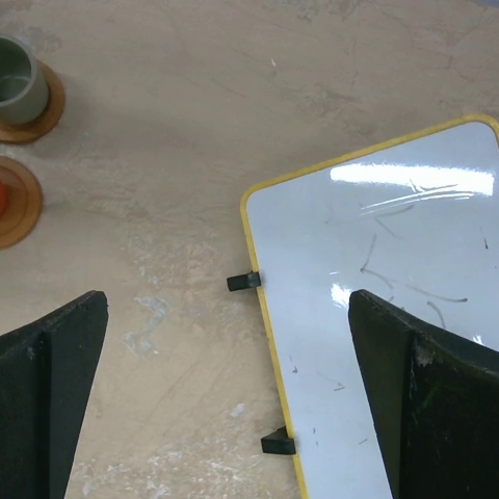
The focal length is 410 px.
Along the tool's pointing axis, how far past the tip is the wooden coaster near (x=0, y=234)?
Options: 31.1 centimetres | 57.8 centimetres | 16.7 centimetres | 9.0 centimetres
16.7 centimetres
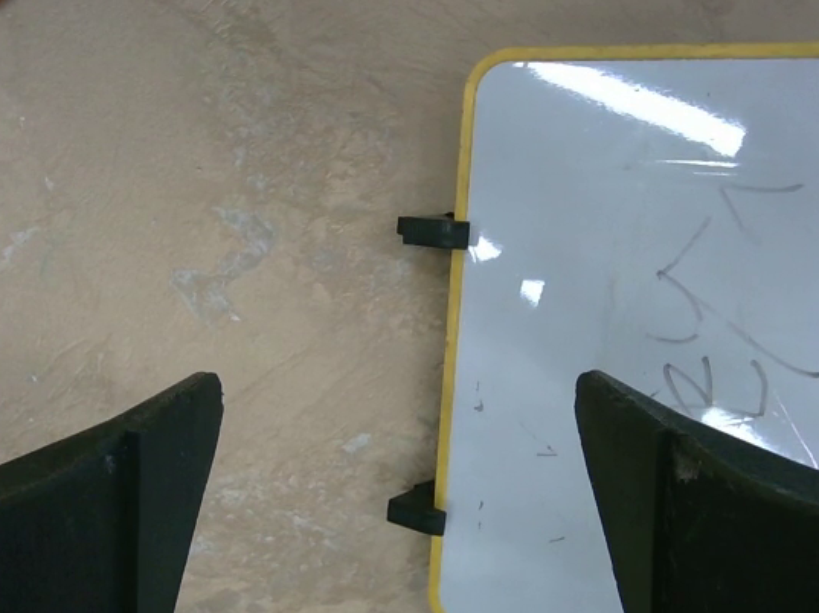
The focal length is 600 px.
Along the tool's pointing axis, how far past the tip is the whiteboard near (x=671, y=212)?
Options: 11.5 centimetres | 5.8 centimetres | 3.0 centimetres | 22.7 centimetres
11.5 centimetres
